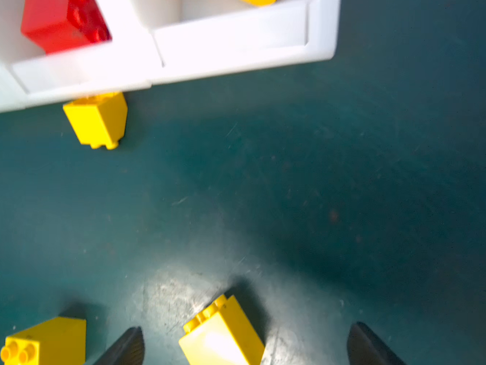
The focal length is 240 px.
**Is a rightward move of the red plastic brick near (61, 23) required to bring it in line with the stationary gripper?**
Yep

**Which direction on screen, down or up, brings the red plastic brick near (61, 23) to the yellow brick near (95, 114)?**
Down

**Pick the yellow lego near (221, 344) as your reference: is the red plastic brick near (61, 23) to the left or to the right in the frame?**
Left

